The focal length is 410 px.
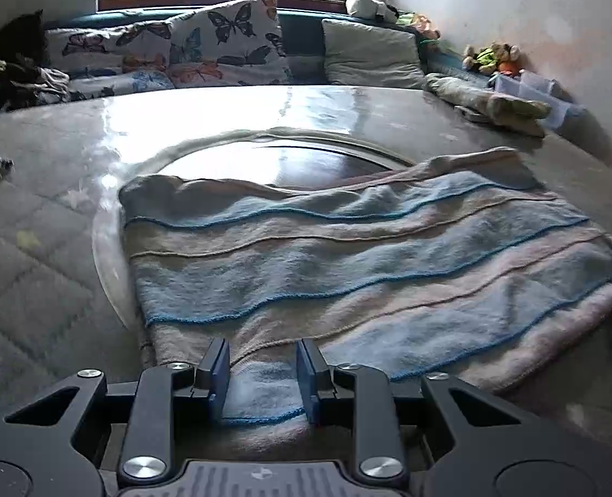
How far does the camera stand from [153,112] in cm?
44.6

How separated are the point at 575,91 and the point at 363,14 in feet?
4.21

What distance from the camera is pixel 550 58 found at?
169.7 centimetres

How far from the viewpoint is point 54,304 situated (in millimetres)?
189

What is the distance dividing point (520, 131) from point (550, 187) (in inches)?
8.37

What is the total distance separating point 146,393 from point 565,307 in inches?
9.37

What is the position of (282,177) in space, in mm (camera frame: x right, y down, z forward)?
(-19, -60, 341)

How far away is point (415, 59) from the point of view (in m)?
2.16

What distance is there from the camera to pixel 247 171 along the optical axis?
1.129ft

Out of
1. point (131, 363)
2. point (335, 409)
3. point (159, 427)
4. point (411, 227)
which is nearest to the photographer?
point (159, 427)

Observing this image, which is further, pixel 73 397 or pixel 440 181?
pixel 440 181

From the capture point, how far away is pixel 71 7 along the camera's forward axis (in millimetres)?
1473

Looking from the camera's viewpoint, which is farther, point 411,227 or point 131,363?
point 411,227

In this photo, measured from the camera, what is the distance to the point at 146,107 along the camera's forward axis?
18.17 inches

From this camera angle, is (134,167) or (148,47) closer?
(134,167)

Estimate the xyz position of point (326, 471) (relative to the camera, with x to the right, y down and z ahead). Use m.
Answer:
(0.004, 0.038, 0.062)

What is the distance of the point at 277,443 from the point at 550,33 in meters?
2.34

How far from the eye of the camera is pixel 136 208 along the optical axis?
218mm

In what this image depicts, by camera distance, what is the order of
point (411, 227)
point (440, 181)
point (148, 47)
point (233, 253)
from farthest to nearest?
point (148, 47) → point (440, 181) → point (411, 227) → point (233, 253)

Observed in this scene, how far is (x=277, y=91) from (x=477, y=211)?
1.294 ft

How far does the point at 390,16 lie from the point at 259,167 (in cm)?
233.2

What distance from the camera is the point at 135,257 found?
0.20 meters

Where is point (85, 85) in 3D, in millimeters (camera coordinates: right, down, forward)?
(-893, -681, 1398)
